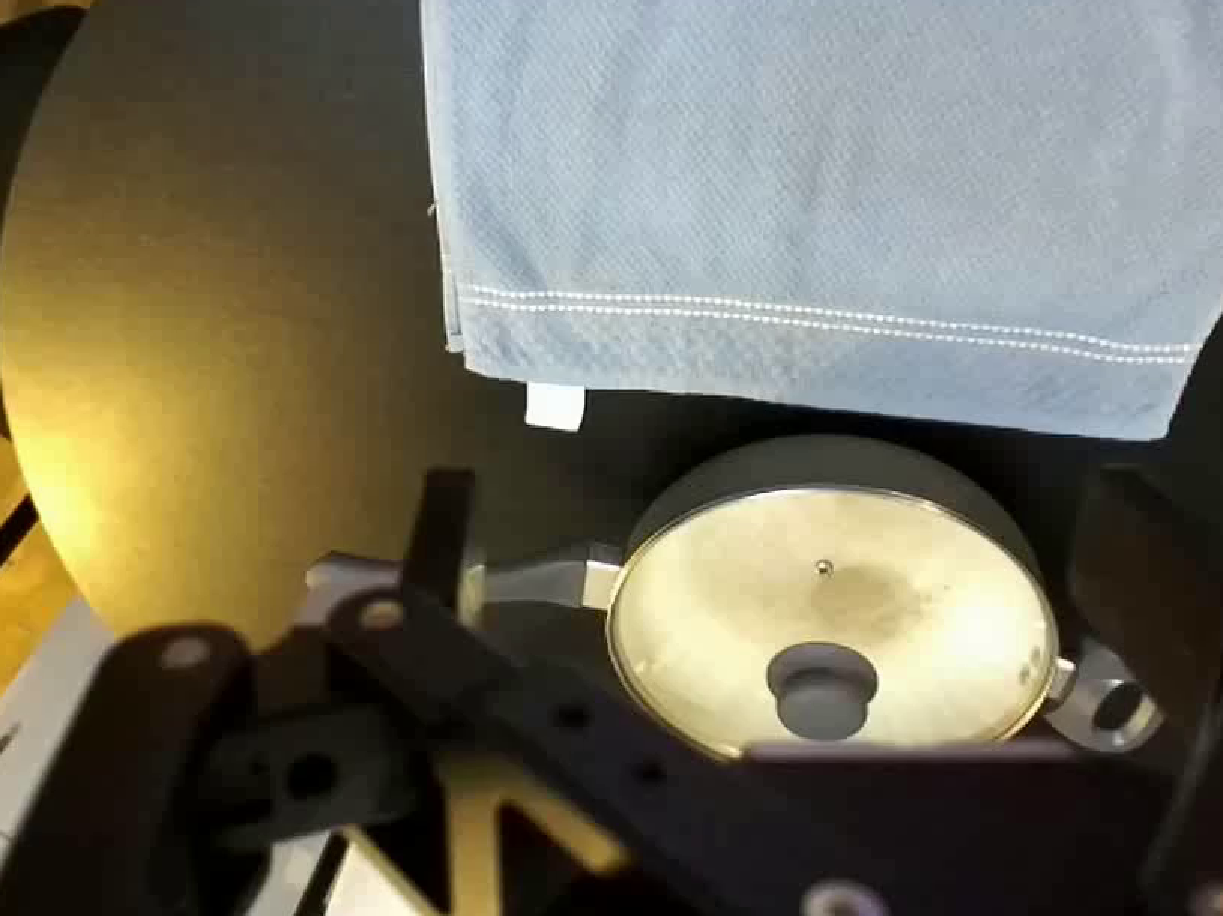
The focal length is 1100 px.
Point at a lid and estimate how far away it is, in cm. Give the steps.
Position in the image: (848, 569)
Opposite edges: (609, 626), (1047, 609)
Size in pixels = √((1047 - 609)² + (626 - 609)²) = 438 px
Real size ≈ 25.7 cm
Depth = focal length · real size / size in pixels = 1100 · 25.7 / 438 = 64.5 cm
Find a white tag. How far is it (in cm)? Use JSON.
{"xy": [553, 404], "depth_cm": 68.5}
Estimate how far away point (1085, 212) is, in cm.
55.2
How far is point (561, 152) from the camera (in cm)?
57.9
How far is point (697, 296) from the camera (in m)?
0.62
